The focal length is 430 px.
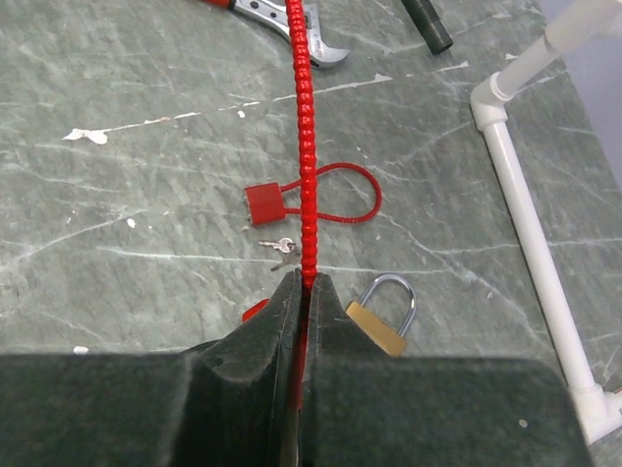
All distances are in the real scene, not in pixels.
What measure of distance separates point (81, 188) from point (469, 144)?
0.40 metres

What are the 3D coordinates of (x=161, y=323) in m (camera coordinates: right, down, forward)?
(-0.121, 0.074, 0.351)

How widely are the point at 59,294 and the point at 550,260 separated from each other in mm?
466

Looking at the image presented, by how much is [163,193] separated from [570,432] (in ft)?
1.23

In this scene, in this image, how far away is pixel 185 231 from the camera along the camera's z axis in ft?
1.22

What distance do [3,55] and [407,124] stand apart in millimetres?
377

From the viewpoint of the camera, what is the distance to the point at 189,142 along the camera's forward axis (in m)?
0.39

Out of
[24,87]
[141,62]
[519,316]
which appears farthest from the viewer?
[519,316]

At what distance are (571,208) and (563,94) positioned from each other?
0.16m

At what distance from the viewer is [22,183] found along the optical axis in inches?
13.51

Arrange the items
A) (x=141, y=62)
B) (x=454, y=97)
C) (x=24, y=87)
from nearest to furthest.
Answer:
(x=24, y=87) < (x=141, y=62) < (x=454, y=97)

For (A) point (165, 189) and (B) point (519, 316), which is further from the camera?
(B) point (519, 316)

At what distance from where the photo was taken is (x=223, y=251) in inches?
14.84

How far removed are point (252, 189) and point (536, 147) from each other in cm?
36.0

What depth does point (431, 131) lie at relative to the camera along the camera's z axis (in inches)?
18.48

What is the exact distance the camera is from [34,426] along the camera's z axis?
0.103ft

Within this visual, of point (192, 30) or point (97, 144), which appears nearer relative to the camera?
point (97, 144)

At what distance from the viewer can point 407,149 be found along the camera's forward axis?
45.4cm

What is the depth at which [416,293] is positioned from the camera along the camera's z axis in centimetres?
42.3

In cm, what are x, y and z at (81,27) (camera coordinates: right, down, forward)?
(-20.4, -18.4, 38.2)

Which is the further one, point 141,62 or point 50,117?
point 141,62

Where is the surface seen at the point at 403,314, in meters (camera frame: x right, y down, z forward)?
(0.090, 0.079, 0.414)

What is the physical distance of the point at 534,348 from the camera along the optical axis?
449 mm
